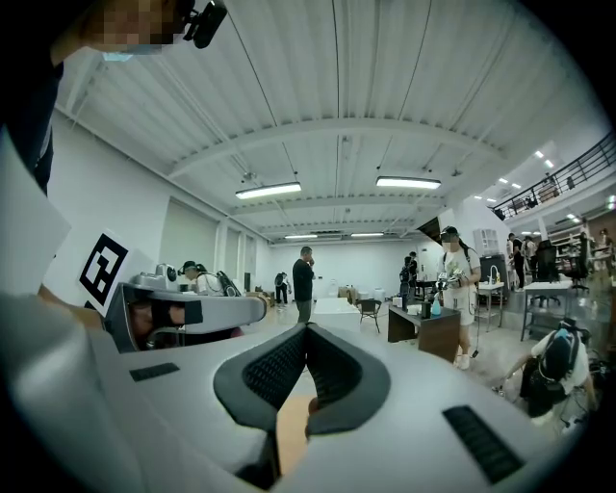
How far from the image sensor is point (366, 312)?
2.661 m

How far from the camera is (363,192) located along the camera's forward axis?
290.6cm

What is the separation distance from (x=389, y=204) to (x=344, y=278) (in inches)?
117.09

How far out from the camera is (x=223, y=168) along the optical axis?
198.7cm

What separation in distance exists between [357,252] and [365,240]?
1.736ft

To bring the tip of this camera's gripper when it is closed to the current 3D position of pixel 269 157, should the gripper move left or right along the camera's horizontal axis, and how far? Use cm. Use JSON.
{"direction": "left", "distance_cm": 58.9}

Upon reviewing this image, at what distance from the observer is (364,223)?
4590mm

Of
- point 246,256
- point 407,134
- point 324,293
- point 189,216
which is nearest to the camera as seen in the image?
point 407,134

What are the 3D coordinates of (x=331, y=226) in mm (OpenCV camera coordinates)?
(745, -748, 4648)

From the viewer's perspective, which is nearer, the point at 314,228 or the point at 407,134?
the point at 407,134

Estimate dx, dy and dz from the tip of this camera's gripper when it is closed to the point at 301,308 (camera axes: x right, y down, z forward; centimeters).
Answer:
(-10.9, 92.4, 218.8)

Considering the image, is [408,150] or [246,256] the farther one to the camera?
[246,256]

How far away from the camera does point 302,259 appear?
7.975 feet

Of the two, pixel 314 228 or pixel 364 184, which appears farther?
pixel 314 228

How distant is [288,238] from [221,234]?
2249mm

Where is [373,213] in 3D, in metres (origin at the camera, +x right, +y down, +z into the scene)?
(1.903, -1.064, 3.948)

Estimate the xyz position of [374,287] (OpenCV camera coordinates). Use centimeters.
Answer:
(239.5, 136.8, 488.8)

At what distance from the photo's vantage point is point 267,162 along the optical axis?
6.596 feet

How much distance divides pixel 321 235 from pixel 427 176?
134.56 inches

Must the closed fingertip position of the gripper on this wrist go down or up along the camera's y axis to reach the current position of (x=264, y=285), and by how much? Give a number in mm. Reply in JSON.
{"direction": "down", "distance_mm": 1185}

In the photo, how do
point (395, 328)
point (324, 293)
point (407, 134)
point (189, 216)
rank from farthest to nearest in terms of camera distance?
point (324, 293)
point (189, 216)
point (395, 328)
point (407, 134)

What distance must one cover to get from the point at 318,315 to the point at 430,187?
291.3 centimetres

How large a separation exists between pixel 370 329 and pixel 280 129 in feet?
12.038

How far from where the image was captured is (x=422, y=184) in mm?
1947

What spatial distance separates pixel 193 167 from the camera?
159.6 cm

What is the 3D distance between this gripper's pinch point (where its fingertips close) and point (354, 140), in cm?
221.2

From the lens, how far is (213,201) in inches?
107.29
